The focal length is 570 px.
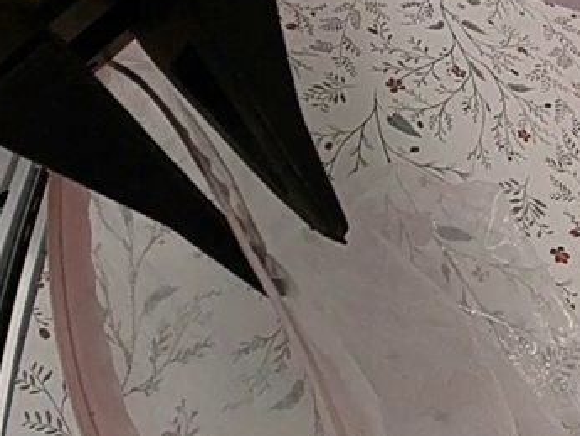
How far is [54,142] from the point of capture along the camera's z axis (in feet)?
0.32

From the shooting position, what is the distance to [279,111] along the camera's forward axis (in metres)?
0.12

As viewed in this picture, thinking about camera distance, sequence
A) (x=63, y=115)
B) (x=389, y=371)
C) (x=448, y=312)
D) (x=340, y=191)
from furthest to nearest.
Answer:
1. (x=340, y=191)
2. (x=448, y=312)
3. (x=389, y=371)
4. (x=63, y=115)

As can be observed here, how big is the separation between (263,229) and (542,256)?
0.711ft

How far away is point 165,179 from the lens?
11.1 centimetres

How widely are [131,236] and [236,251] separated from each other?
0.900ft

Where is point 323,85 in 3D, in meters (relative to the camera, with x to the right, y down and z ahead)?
(0.028, -0.115, 0.487)

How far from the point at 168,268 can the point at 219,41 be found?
0.28 metres

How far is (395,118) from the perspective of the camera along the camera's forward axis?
47.6 centimetres

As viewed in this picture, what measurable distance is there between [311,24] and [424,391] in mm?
360

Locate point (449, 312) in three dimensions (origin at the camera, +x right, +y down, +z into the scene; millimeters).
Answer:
(110, 65, 380)

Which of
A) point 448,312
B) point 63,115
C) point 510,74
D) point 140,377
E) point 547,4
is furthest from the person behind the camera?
point 547,4

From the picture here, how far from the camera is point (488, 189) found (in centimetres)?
44.7

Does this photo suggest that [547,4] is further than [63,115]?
Yes

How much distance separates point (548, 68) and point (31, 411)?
57.3 centimetres

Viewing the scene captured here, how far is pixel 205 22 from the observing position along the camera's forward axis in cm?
10.5

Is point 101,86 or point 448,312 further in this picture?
point 448,312

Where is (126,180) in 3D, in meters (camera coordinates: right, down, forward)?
(-0.031, -0.007, 0.107)

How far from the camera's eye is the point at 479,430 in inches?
13.06

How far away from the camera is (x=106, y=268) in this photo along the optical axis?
0.36 m

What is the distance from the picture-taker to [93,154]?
10.2 cm

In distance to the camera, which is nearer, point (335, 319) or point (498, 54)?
point (335, 319)

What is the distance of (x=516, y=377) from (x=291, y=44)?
1.138 ft
